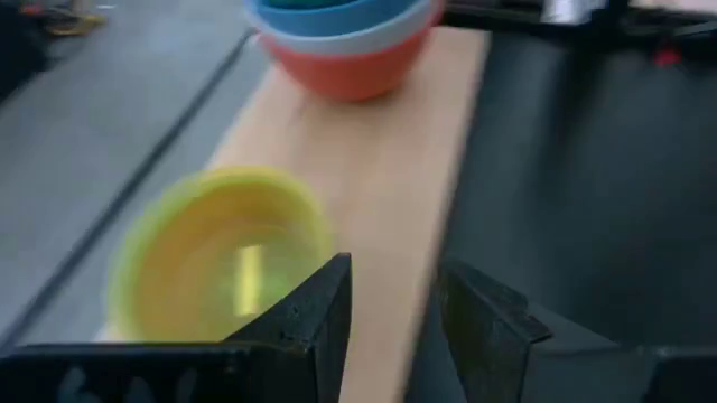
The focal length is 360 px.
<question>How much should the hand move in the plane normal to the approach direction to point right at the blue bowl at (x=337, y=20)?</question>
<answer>Left by 2.6 cm, then up by 8.7 cm.</answer>
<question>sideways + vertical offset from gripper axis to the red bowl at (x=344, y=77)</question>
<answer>Left by 2.4 cm, then up by 5.2 cm.</answer>
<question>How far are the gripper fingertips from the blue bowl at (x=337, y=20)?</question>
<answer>Approximately 17.9 cm.</answer>
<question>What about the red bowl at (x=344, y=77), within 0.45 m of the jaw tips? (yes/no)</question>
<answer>yes</answer>
